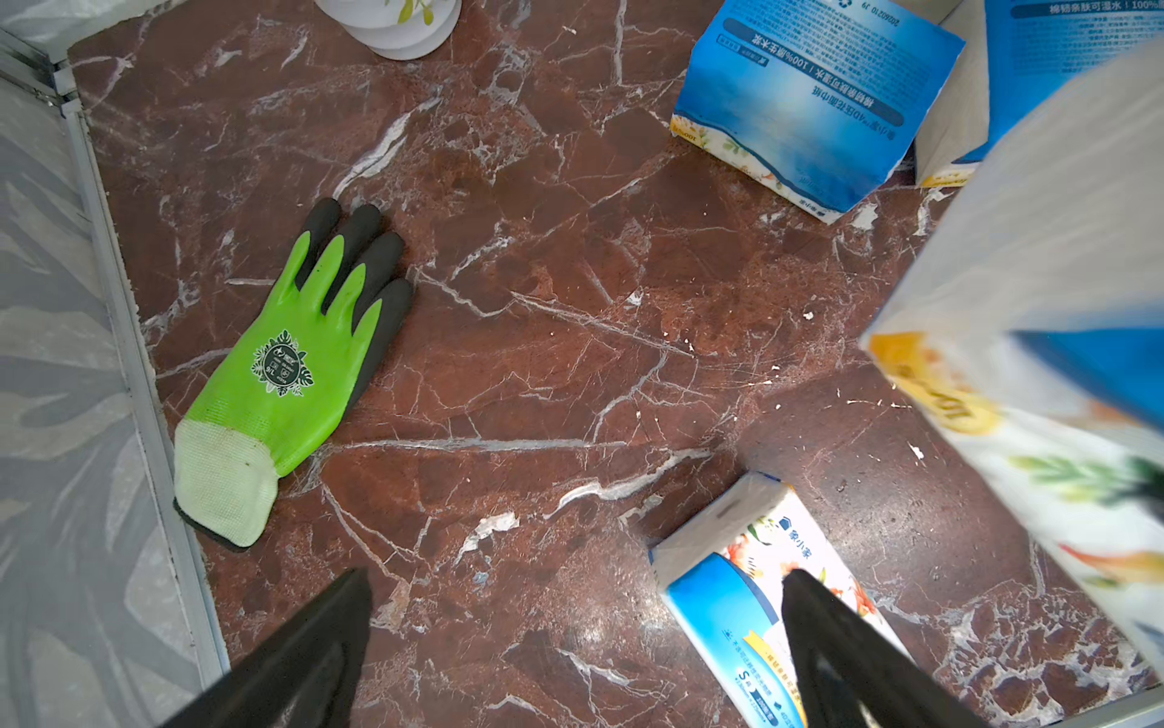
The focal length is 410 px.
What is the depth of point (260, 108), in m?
0.327
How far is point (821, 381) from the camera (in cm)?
28.8
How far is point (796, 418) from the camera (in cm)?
28.7
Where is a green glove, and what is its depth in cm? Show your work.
Location: (296, 370)
Endpoints: (198, 525), (377, 237)
Span in pixels = √((377 − 198)² + (525 − 237)²) = 339 px
Physical span ≈ 22.7 cm
Distance from the camera = focal length × physical span / span in pixels = 410 × 22.7 / 339 = 27.5 cm
